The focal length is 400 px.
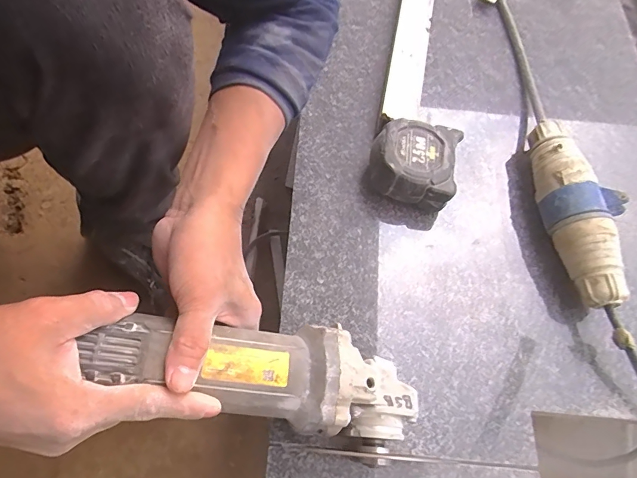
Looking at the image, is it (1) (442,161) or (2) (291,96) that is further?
(1) (442,161)

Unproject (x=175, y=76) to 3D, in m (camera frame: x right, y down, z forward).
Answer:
(-0.080, -0.090, 0.225)

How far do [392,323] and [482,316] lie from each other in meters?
0.082

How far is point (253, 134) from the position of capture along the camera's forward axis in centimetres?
30.3

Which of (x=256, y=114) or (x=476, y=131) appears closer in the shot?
(x=256, y=114)

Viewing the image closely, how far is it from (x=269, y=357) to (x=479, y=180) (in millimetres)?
302

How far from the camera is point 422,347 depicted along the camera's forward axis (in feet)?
1.160

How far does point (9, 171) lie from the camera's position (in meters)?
0.646

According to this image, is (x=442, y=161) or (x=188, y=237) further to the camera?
(x=442, y=161)

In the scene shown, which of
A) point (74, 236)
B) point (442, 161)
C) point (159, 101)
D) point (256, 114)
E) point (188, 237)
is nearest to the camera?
point (159, 101)

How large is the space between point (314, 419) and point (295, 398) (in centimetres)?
1.8

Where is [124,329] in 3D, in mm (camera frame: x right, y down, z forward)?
(-123, 58, 245)

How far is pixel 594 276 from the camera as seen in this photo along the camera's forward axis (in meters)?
0.382

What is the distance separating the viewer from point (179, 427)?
1.674 feet

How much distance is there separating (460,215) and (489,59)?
256mm

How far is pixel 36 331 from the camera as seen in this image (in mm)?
204

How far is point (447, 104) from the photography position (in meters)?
0.486

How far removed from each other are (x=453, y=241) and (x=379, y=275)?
0.085 meters

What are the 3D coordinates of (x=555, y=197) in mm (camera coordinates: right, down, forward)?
(226, -38, 411)

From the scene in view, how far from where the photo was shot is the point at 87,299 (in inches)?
9.03

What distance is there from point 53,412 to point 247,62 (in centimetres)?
26.7

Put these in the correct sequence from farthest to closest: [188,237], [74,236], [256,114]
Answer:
[74,236] → [256,114] → [188,237]

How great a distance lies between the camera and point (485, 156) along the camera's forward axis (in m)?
0.460
